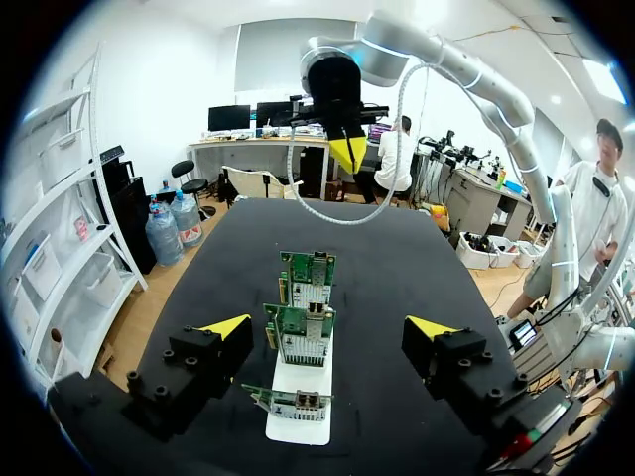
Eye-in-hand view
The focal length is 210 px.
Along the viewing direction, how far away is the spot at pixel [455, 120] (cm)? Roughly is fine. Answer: 227 cm.
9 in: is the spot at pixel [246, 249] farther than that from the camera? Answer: Yes.
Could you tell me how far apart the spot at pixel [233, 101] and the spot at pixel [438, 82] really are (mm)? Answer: 3011 mm.
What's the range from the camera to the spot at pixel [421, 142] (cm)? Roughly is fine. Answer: 209 cm.
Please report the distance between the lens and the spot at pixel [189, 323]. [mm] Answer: 282 mm.
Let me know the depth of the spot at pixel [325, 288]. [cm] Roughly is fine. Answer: 26 cm.
